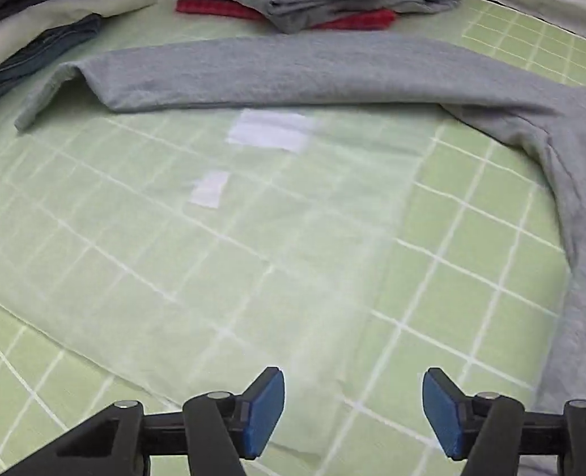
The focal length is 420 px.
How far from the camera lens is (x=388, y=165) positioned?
0.271 meters

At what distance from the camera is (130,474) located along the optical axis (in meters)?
0.064

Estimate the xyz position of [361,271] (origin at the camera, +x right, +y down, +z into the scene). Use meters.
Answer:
(0.037, 0.018, 0.226)

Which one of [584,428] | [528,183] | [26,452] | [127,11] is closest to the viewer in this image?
[584,428]

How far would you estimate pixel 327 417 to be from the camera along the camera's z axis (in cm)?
18.1

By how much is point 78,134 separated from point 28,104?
0.083 m

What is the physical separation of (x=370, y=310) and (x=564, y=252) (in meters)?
0.130

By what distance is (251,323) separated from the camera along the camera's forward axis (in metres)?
0.214

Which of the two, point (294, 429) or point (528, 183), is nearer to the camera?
point (294, 429)

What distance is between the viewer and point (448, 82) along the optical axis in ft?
0.999

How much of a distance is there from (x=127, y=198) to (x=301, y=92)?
0.480 feet

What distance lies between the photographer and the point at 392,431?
17.5cm

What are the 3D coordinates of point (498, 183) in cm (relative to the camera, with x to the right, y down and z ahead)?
(13.5, -3.8, 25.7)

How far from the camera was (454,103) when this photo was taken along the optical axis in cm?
29.3

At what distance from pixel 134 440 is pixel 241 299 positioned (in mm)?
145

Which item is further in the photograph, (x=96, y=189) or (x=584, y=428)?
(x=96, y=189)

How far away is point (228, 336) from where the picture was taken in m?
0.210

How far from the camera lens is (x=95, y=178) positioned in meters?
0.293

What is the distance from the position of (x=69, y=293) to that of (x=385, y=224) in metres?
0.196

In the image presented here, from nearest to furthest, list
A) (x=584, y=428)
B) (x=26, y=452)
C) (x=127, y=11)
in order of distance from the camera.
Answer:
(x=584, y=428)
(x=26, y=452)
(x=127, y=11)

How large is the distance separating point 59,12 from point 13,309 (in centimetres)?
36.1

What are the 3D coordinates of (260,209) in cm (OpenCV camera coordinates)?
(-2.0, -1.7, 25.7)
